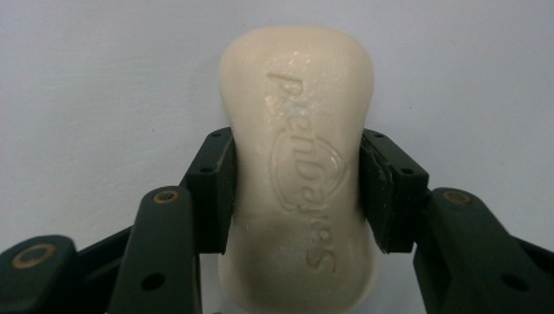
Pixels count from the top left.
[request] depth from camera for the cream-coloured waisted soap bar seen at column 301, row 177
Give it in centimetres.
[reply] Around 7.4 centimetres.
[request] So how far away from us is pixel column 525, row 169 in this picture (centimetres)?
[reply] Around 11.8 centimetres.
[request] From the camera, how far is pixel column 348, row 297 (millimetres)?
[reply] Around 77 millimetres.
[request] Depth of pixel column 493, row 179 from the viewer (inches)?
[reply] Around 4.6 inches.
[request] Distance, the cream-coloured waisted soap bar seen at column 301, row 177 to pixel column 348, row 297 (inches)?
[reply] Around 1.4 inches.
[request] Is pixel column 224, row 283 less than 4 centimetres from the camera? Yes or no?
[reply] No.
